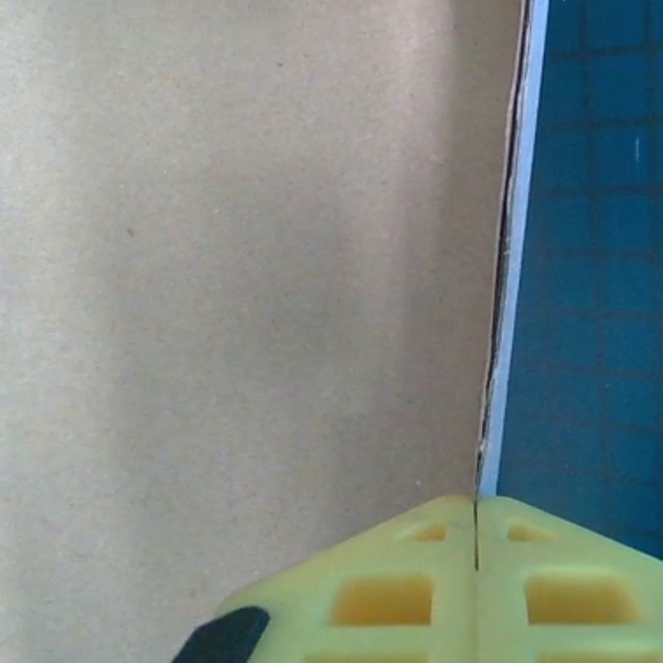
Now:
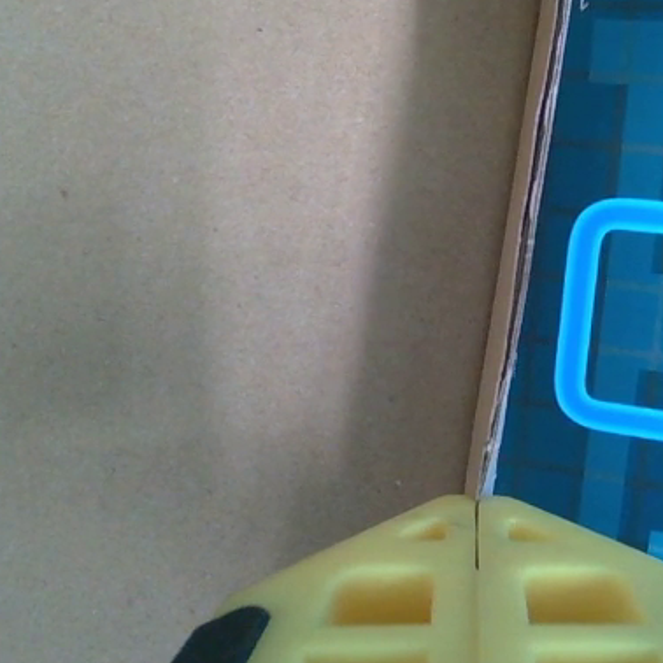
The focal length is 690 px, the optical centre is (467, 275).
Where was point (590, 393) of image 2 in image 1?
out of view
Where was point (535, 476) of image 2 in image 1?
out of view
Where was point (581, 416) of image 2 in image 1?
out of view
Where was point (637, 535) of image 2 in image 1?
out of view
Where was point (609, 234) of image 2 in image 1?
out of view
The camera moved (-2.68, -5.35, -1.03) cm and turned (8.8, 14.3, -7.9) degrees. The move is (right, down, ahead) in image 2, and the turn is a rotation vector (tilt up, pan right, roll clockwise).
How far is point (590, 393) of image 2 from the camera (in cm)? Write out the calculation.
In image 1: out of view, so can't triangulate
Depth ≈ 39.4 cm
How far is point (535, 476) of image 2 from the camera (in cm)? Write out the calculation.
In image 1: out of view, so can't triangulate
Depth ≈ 40.7 cm
